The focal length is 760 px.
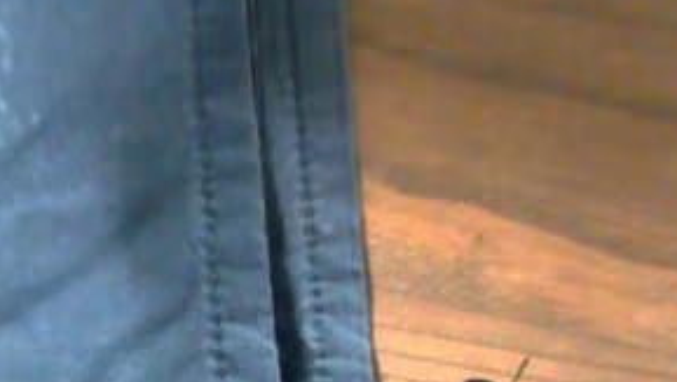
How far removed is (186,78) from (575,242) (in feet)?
0.292

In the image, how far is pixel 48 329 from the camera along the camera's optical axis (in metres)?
0.157

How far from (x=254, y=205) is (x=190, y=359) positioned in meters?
0.036

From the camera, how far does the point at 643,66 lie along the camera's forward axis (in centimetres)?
17.3

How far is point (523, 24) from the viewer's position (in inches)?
6.61

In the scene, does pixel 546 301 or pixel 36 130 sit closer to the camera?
pixel 36 130

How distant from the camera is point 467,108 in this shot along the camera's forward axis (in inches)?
6.61

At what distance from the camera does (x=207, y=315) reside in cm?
16.3

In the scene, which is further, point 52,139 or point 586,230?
point 586,230

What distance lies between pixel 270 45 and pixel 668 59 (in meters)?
0.082

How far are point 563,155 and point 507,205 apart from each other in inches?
0.61

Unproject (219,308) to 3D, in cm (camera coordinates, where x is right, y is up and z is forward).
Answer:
(-2.6, -2.5, 16.3)

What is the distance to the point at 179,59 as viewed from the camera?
156 mm

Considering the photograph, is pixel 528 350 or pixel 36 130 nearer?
pixel 36 130

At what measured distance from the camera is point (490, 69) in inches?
6.60

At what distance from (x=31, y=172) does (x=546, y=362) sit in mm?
118

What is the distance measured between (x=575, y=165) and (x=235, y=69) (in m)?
0.074

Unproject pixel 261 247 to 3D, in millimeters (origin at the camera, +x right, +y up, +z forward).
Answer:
(-17, -12, 163)

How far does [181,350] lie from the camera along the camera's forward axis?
0.162 metres

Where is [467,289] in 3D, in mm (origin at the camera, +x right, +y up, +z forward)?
(26, -21, 172)

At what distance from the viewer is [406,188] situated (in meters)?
0.167
